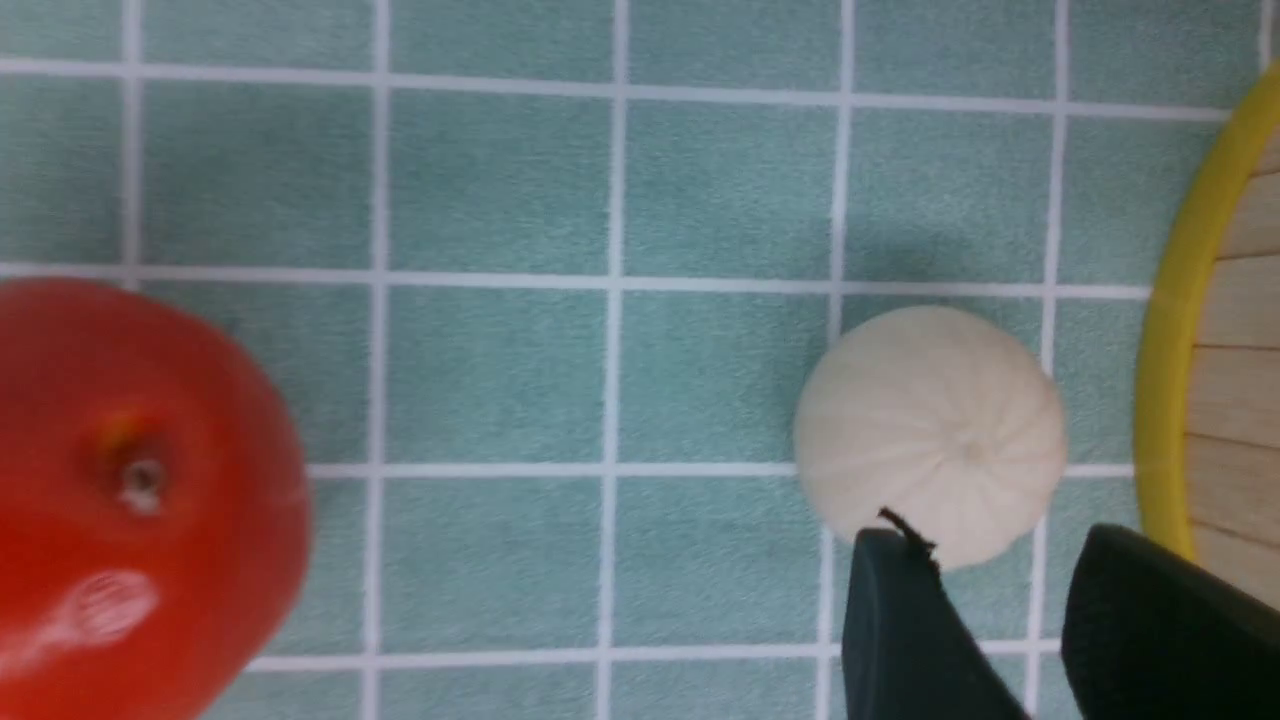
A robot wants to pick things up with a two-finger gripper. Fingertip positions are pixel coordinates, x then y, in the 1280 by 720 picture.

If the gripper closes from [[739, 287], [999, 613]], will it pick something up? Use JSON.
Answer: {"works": true}

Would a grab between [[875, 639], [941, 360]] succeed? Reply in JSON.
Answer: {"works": false, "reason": "finger_hits_object"}

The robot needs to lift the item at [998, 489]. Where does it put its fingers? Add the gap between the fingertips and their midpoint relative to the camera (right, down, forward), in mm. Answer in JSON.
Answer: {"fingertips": [[857, 587], [946, 258]], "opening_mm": 71, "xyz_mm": [54, 11, 189]}

